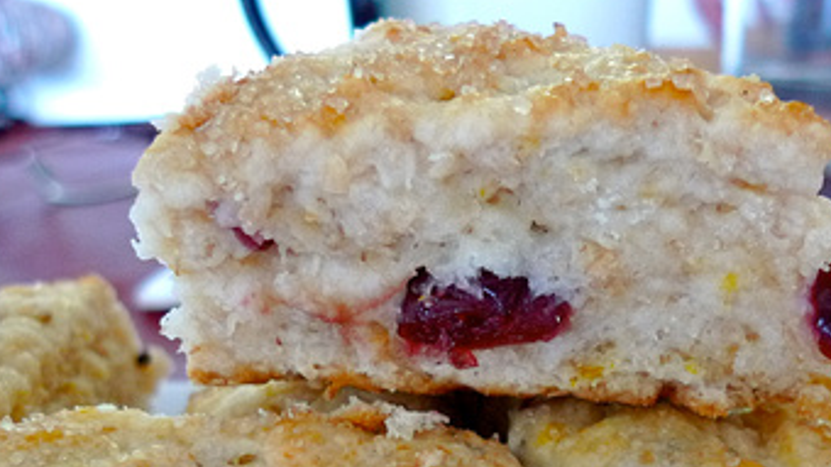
[request] Compute the depth of the dried cranberry piece at (477, 316) in camera coordinates. Measure in millimetres. Digits only.
[reply] 170
[request] length the dried cranberry piece at (477, 316) please
Measure in millimetres. Digits only.
[reply] 18
